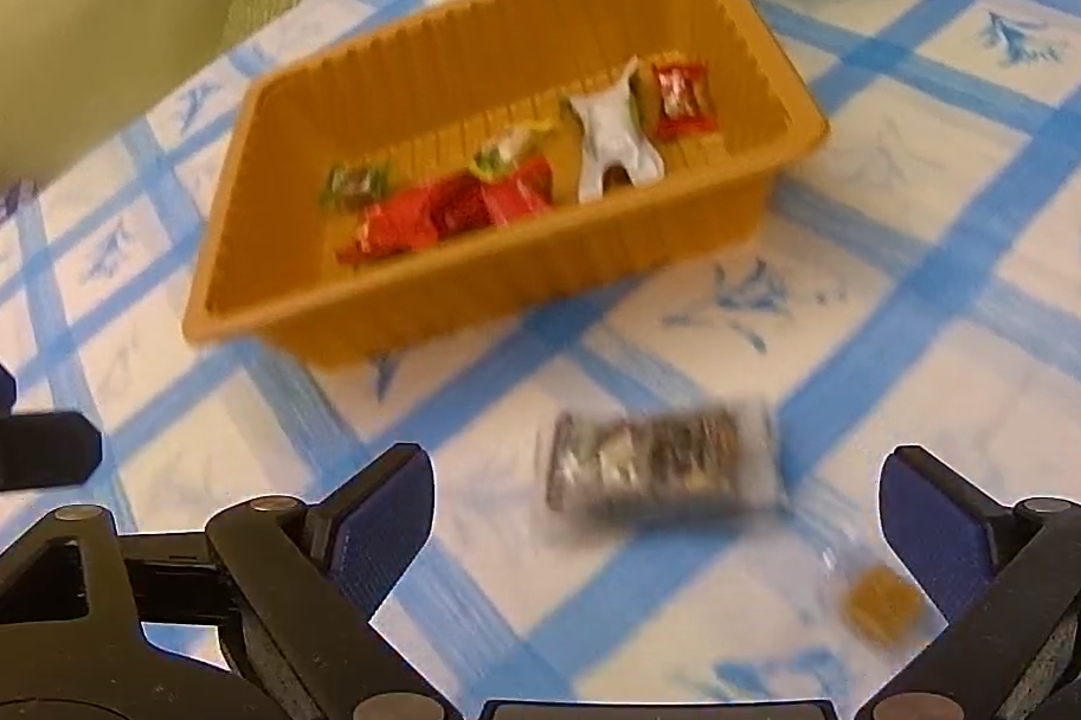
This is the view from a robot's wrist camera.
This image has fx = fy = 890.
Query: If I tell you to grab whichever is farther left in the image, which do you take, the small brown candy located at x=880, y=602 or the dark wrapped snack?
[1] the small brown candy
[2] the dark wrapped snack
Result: 2
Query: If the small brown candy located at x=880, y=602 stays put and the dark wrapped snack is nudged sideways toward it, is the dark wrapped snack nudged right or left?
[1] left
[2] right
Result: 2
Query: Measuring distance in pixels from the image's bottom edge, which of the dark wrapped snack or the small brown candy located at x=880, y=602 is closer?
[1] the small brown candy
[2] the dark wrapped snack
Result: 1
